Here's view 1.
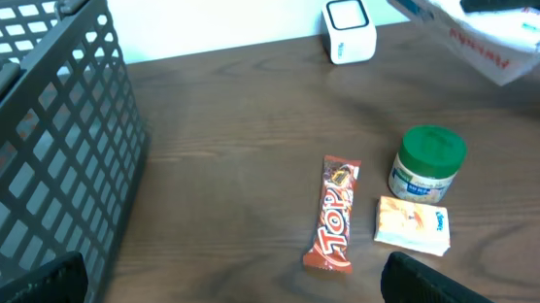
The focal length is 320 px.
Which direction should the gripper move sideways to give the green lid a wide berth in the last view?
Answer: left
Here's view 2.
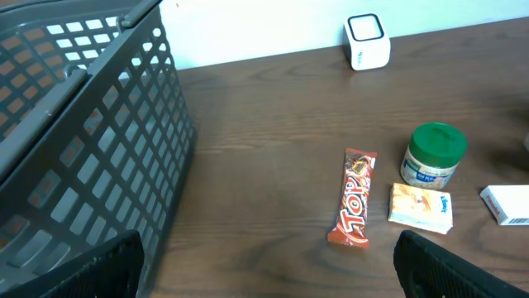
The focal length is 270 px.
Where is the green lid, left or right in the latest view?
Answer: right
